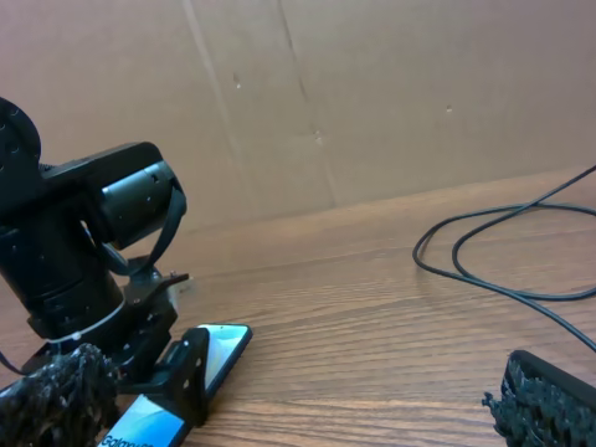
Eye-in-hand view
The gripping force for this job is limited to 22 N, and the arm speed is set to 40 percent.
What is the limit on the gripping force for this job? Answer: 22 N
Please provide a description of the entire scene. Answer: A black robotic arm or gripper enters from the left and is positioned over a flat object with a blue and white face and black edges, which rests on a brown wood-grain surface. A thin dark cable lies in loose curves on the right, and a plain beige-tan panel stands behind the surface. Dark, rough-textured parts are visible at the lower left and lower right edges of the picture.
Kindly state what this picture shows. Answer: The picture shows a black robotic arm or gripper at a flat blue and white object on a wooden surface, with a dark cable lying to the right.
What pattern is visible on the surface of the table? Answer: The table surface displays a wood-grain pattern.
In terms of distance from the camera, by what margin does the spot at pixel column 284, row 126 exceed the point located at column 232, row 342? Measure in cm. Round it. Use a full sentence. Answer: The camera's distance to the spot at pixel column 284, row 126 is greater than its distance to the point located at column 232, row 342 by 21cm.
